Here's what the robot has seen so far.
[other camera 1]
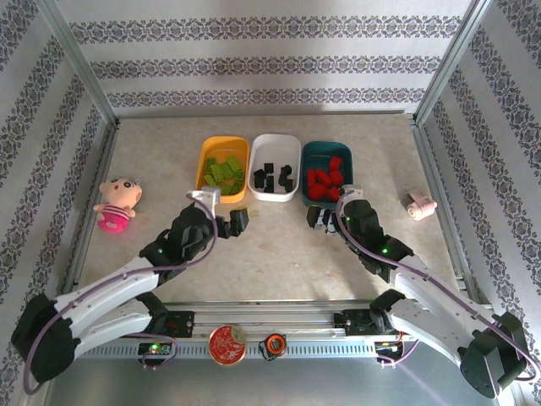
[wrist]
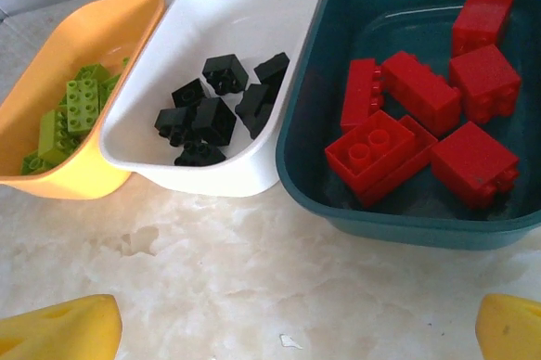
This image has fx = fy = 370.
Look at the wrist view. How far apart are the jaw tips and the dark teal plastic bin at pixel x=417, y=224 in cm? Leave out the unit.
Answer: 10.2
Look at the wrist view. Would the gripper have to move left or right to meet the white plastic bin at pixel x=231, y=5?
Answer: left
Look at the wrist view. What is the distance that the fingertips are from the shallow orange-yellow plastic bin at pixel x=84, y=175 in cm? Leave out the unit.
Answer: 28.8
